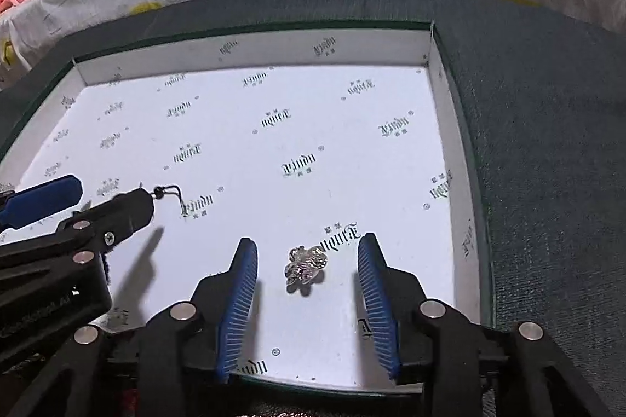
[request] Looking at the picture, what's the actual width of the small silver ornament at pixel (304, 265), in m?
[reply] 0.017 metres
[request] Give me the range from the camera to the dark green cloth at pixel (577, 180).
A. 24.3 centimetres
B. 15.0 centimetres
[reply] B
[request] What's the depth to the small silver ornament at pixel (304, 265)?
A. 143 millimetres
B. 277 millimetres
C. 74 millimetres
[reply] A
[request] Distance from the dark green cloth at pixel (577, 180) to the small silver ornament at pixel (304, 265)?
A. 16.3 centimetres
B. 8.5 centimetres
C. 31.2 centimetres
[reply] A
